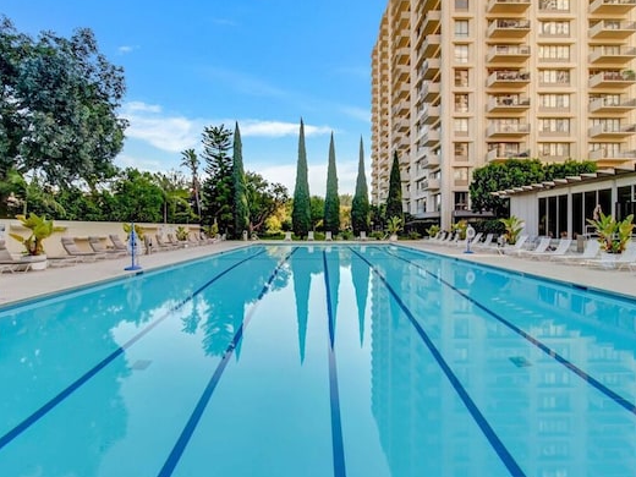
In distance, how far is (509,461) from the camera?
3.17 m

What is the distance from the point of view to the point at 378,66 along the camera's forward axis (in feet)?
246

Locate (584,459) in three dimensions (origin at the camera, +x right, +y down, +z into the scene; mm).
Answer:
(1903, 1578, 3177)

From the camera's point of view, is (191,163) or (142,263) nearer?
(142,263)

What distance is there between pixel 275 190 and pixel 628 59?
1294 inches

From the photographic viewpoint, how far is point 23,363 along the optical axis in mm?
5576

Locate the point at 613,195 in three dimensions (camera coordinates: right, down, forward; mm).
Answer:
(12459, -1829, 18690)

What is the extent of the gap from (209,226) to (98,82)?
13.4 meters

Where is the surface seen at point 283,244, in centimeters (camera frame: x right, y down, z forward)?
(-262, 42, 3437)

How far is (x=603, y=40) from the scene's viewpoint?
37571 millimetres

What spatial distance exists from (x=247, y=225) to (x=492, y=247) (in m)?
22.0

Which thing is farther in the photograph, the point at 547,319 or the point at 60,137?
the point at 60,137

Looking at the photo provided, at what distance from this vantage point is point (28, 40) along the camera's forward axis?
24.9 metres

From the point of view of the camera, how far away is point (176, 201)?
3970cm

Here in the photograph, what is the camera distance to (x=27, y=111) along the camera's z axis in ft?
81.5

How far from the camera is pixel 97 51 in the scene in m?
27.7

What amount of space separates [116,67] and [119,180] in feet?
39.3

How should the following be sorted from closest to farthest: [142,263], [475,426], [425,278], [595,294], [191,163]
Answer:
1. [475,426]
2. [595,294]
3. [425,278]
4. [142,263]
5. [191,163]

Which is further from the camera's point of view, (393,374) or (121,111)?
(121,111)

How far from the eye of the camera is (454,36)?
38.1m

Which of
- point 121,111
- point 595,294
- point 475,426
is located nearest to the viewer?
point 475,426

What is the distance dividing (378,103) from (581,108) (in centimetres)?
4097

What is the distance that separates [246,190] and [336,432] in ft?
119
